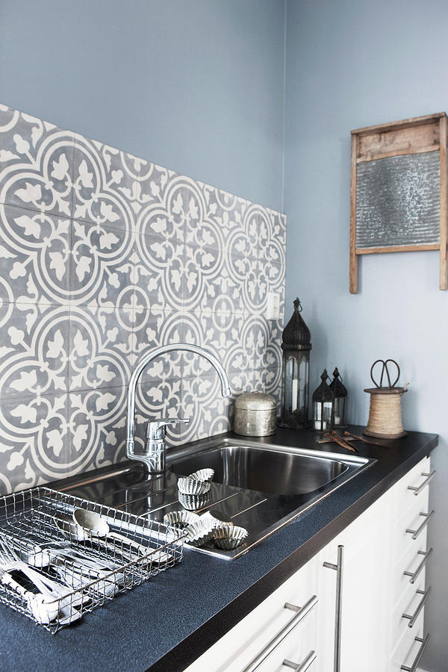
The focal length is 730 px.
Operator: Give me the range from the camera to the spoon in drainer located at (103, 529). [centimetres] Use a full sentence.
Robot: The camera is separated from the spoon in drainer located at (103, 529) by 144 centimetres.
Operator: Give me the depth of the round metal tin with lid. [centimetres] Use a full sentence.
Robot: From where the picture was taken, the round metal tin with lid is about 221 centimetres away.
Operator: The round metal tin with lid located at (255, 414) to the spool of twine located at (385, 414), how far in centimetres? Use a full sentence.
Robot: In the real scene, the round metal tin with lid located at (255, 414) and the spool of twine located at (385, 414) are separated by 40 centimetres, point to point.
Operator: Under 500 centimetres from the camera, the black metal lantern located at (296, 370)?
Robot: Yes
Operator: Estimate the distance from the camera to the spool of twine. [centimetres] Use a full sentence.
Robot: The scene depth at the spool of twine is 223 centimetres.
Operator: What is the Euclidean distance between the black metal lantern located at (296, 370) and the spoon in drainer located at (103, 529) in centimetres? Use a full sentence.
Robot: The distance of the black metal lantern located at (296, 370) from the spoon in drainer located at (103, 529) is about 112 centimetres.
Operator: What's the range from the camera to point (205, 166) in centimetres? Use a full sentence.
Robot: The distance from the camera to point (205, 166) is 216 centimetres.
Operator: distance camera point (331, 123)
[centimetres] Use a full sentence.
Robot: The depth of point (331, 123) is 251 centimetres.
